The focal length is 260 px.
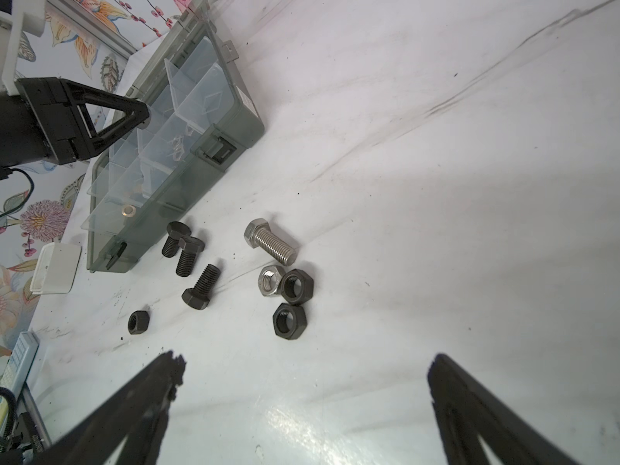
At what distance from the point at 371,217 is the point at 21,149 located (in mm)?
304

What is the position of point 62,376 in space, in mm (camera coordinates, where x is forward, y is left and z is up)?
(407, 393, -214)

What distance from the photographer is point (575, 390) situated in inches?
5.11

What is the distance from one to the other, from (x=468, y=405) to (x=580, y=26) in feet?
0.706

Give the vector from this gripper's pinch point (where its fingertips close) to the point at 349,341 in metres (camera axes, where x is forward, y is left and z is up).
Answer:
(0.091, -0.032, -0.025)

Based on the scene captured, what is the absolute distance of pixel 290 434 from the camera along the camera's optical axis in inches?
7.68

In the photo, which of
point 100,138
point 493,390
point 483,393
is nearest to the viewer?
point 483,393

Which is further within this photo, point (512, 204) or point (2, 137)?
point (2, 137)

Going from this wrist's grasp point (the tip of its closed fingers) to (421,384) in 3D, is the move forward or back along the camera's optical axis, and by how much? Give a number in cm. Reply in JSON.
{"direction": "forward", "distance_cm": 6.5}

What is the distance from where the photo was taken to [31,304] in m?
0.590

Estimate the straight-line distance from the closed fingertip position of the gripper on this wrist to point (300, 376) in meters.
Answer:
0.118

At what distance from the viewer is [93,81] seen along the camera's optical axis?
0.624 m

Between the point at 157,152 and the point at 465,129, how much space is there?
325mm

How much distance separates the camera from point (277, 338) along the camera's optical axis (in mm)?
219

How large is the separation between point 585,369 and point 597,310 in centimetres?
2.6

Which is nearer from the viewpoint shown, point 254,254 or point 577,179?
point 577,179

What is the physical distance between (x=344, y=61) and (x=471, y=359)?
0.250m

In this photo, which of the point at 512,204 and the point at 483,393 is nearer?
the point at 483,393

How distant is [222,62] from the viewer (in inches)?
10.80

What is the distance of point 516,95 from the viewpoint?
167 millimetres

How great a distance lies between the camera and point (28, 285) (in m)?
0.581

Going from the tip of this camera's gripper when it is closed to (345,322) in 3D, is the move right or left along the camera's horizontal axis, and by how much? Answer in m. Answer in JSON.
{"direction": "right", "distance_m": 0.030}

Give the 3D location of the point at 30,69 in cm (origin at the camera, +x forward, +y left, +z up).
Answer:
(53.3, 62.0, 33.8)

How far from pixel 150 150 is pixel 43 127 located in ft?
0.334

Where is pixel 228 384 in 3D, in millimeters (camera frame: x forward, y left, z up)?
(235, 73, -125)

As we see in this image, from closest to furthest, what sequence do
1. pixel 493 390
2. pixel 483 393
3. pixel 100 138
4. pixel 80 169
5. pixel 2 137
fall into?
pixel 483 393
pixel 493 390
pixel 2 137
pixel 100 138
pixel 80 169

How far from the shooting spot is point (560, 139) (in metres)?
0.151
